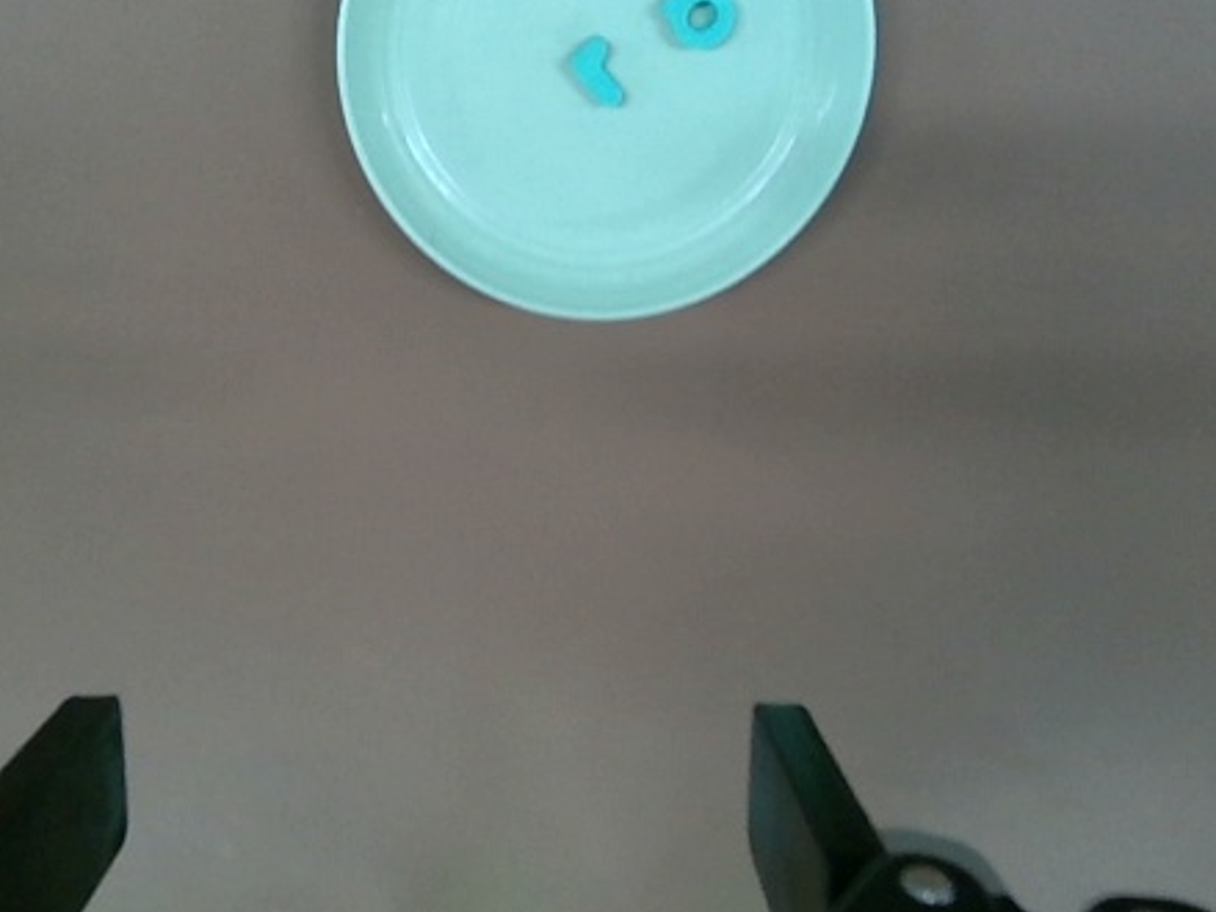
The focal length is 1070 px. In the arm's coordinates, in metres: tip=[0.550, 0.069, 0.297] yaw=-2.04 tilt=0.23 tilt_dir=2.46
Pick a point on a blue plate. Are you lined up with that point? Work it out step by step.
Blue plate: pixel (570, 197)
Spot straight below the gripper: (518, 246)
Gap right in the picture ~ 0.021 m
Gap up in the picture ~ 0.018 m
Picture right, in the arm's axes = (cos(yaw), sin(yaw)) = (cos(-2.04), sin(-2.04)) = (-0.452, -0.892)
Picture up, in the arm's axes = (-sin(yaw), cos(yaw)) = (0.892, -0.452)
Move = gap right * picture right + gap up * picture up = 0.021 * (-0.452, -0.892) + 0.018 * (0.892, -0.452) = (0.007, -0.027) m
New position = tip + move = (0.550, 0.069) + (0.007, -0.027) = (0.557, 0.042) m
Length of the move = sqrt(0.007**2 + (-0.027)**2) = 0.028 m
Lined up (within 0.02 m)? 0.028 >= 0.02, so no
